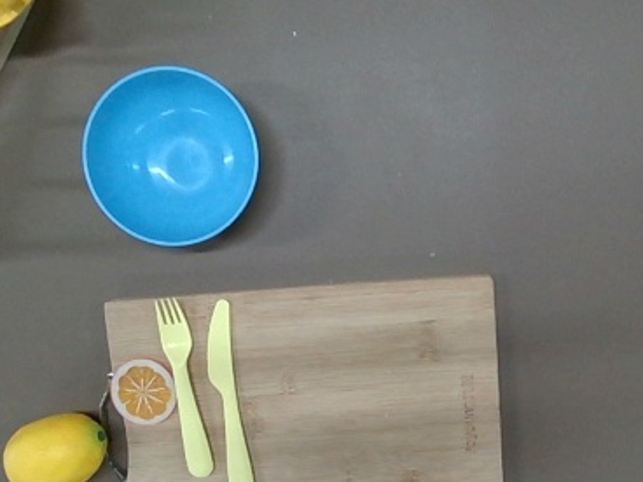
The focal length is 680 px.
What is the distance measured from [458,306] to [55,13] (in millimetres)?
413

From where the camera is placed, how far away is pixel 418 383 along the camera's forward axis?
56.7 cm

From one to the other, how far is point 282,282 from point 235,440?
143 mm

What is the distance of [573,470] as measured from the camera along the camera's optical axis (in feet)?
1.860

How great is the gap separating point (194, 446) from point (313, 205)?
231 millimetres

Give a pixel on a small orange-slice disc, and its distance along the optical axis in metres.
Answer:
(144,390), 0.587 metres

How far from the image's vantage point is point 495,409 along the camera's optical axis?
561 mm

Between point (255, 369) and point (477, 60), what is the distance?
319mm

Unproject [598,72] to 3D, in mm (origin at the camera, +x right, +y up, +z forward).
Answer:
(229, 139, 553)

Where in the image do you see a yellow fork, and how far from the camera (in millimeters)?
[187, 386], 581 millimeters

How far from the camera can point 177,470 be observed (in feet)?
1.940

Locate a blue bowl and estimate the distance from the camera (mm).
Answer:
[172, 158], 582 mm

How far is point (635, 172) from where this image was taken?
0.552m

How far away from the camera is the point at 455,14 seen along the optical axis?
0.563 metres

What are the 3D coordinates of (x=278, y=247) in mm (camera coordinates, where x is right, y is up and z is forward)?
(-35, -6, 587)

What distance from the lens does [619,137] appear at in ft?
1.813

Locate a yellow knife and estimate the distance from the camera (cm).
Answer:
(229,397), 58.0 cm

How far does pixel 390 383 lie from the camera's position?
0.569 m

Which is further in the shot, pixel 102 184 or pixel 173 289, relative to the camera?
pixel 173 289

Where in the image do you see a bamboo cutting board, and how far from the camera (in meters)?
(352, 420), 0.574 meters

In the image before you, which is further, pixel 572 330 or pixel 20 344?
pixel 20 344
